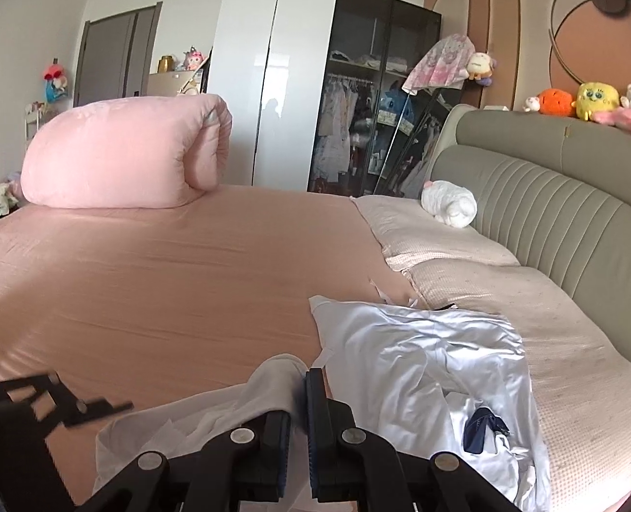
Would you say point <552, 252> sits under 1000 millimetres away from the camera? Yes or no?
Yes.
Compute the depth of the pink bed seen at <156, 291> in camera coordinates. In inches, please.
19.0 inches or so.
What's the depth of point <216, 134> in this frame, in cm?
Roughly 98.8 centimetres.
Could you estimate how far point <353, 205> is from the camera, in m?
Its depth is about 1.283 metres.
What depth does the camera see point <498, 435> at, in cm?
Close to 23.9 centimetres.
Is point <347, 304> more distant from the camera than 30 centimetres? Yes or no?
Yes.
